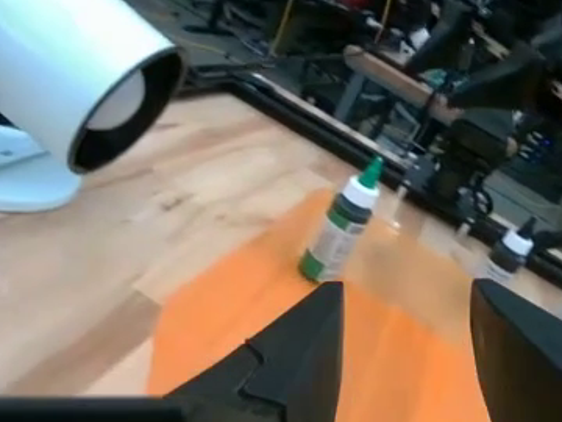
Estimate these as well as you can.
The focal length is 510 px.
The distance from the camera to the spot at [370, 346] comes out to 41.2 centimeters.
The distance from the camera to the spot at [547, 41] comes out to 38.7 centimeters.
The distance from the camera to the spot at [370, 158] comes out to 79.8 centimeters.
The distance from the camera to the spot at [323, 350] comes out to 8.2 centimeters.
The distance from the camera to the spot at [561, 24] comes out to 38.9 centimeters.
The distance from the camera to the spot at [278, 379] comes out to 6.5 centimeters.
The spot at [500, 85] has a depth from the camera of 38.3 centimeters.
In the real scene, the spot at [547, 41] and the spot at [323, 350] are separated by 40.6 centimeters, point to point.
